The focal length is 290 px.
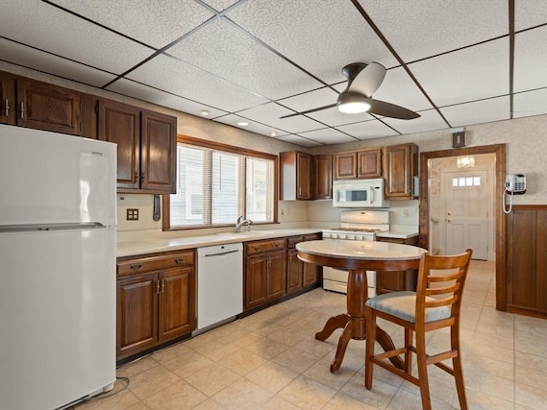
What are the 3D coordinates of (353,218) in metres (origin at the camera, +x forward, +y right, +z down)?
(4.84, 1.31, 0.22)

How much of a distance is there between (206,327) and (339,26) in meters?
2.88

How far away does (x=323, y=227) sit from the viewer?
527 centimetres

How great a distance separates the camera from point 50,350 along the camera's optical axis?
5.65ft

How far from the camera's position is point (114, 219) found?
79.6 inches

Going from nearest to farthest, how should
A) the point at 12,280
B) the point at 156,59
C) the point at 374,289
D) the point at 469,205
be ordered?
the point at 12,280 → the point at 156,59 → the point at 374,289 → the point at 469,205

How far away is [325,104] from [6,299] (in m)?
3.01

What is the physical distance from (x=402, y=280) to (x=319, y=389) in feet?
7.84

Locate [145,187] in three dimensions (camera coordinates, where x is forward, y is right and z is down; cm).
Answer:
(276, -121, -16)

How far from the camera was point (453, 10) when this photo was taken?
5.33 ft

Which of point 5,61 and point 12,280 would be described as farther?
point 5,61

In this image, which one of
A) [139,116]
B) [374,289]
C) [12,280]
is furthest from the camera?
[374,289]

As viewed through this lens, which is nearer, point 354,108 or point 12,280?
point 12,280

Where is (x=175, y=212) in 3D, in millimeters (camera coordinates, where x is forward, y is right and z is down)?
(3422, -1149, 90)

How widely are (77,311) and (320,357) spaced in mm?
1874

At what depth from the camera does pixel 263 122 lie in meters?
3.82

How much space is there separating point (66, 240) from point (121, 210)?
1.15 m

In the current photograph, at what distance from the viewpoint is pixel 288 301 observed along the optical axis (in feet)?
13.1

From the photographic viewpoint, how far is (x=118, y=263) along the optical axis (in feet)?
7.42

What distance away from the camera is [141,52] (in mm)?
2082

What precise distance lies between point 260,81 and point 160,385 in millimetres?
2524

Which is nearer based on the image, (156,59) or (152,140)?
(156,59)

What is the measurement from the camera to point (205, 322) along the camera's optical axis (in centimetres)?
292
